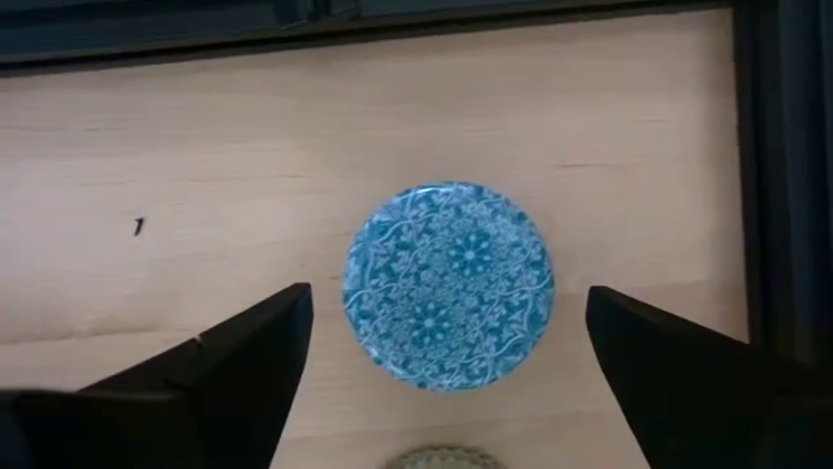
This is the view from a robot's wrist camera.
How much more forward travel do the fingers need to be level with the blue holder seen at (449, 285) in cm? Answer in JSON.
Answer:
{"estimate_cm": 1.3}
